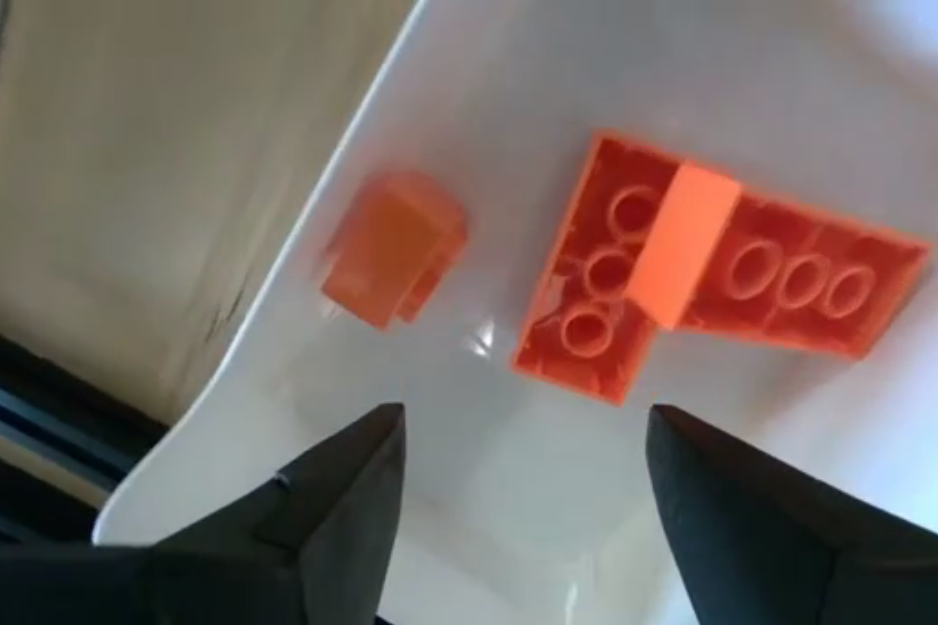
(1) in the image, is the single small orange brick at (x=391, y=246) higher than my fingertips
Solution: Yes.
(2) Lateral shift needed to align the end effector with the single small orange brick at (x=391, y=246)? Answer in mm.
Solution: Just about 33 mm left.
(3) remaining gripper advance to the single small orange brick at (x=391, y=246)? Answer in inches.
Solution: About 1.8 in.
